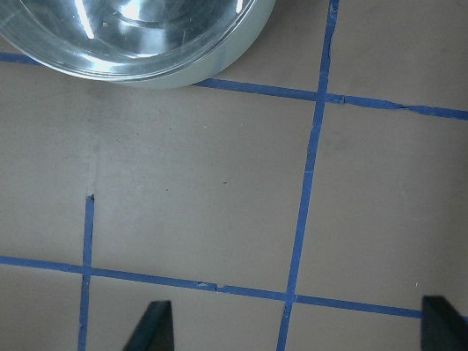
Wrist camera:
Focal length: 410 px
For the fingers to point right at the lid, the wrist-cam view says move up.
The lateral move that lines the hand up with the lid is 0.170 meters to the left.
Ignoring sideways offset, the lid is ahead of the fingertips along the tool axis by 0.245 meters.
